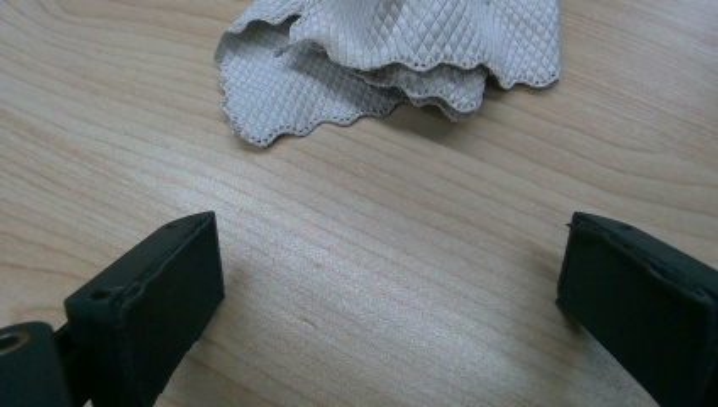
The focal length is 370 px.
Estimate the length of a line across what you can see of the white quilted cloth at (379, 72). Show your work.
Real size ≈ 11.8 cm
Edges: (222, 72), (557, 72)
Size in pixels = 557 − 222 = 335 px
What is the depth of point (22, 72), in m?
0.14
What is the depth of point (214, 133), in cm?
12.1
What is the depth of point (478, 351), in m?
0.09
